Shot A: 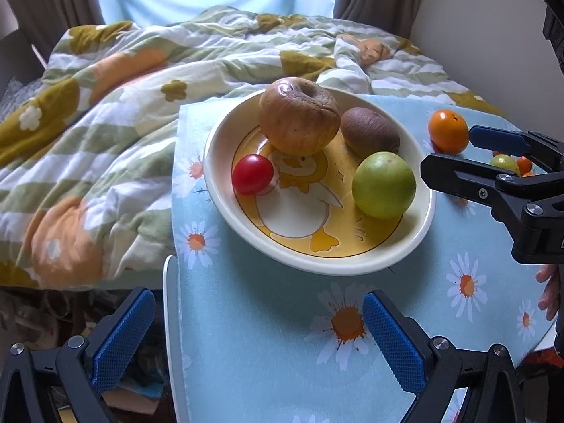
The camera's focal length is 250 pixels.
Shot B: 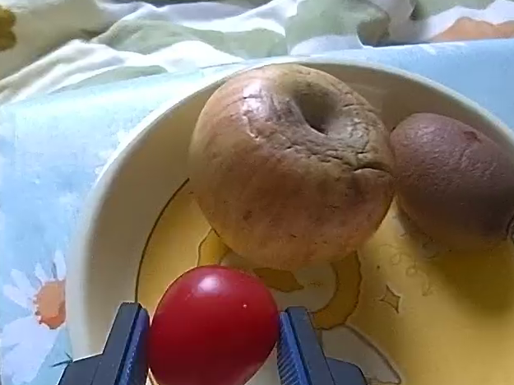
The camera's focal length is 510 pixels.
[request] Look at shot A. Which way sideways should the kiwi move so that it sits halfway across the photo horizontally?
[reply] Left.
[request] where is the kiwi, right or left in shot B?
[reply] Right.
